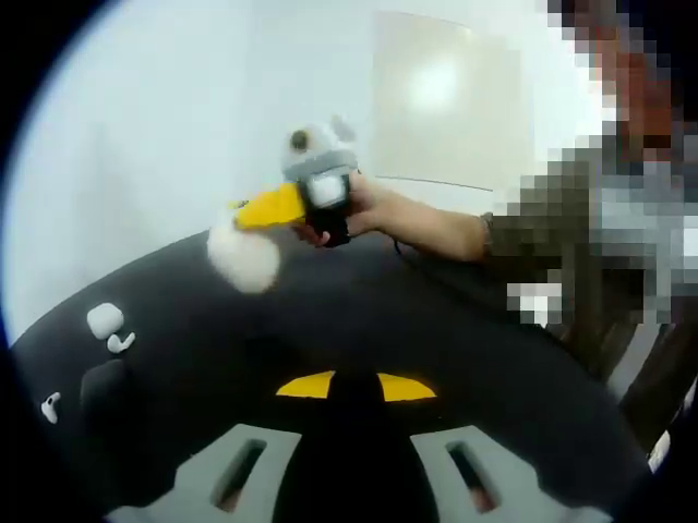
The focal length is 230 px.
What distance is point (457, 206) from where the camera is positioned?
72.5cm

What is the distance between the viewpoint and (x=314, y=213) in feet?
0.750

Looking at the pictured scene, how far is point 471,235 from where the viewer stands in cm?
27.5

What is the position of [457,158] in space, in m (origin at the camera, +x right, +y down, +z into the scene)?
(0.340, -0.363, 0.662)

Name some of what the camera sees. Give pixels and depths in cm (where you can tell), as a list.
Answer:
- dark table (360,316): 18.9 cm
- white charging case (105,319)

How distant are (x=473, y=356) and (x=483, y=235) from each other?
0.190 meters

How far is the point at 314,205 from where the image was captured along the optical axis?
167 mm

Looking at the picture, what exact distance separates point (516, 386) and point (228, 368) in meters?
0.181

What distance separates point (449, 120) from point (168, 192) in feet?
2.861

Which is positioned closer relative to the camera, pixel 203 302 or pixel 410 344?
pixel 410 344

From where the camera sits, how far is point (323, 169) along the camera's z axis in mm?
216

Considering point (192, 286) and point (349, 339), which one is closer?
point (349, 339)

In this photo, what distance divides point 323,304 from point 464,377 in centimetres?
13.5

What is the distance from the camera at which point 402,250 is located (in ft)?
1.259

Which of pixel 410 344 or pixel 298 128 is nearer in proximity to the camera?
pixel 410 344

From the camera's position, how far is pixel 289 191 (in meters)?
0.143

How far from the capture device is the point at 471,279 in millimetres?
264

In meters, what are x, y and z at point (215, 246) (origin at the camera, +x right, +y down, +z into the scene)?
(-0.090, -0.013, 0.128)
